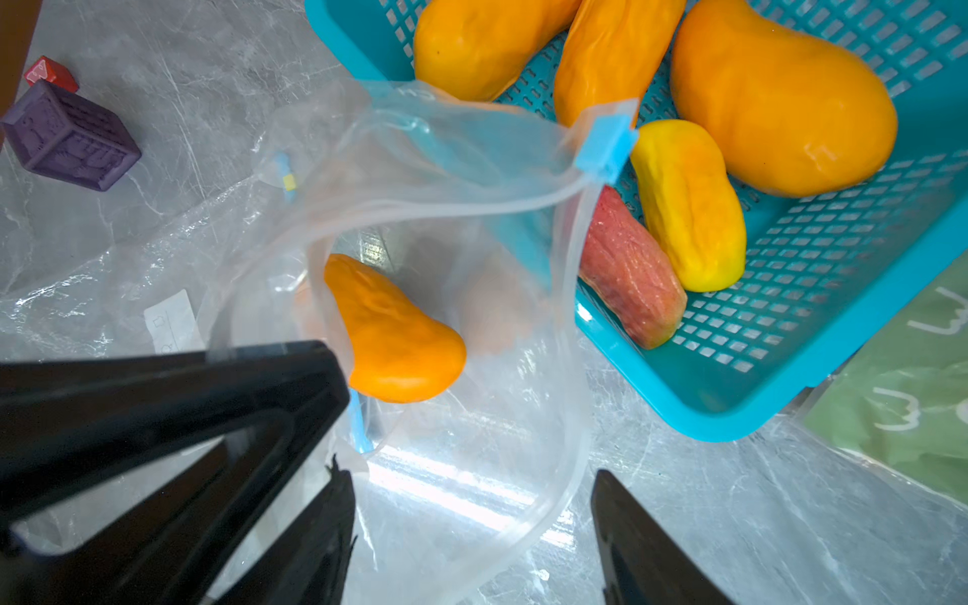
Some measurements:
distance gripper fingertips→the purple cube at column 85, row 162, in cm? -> 44.4 centimeters
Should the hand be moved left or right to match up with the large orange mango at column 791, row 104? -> right
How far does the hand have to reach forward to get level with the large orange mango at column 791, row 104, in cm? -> 17.2 centimeters
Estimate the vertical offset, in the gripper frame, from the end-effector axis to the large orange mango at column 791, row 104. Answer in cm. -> up 9.3 centimeters
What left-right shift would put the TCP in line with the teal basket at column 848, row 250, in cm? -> right 20.9 centimeters
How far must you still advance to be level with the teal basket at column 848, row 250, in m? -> 0.120 meters
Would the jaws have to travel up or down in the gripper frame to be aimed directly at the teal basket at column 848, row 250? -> up
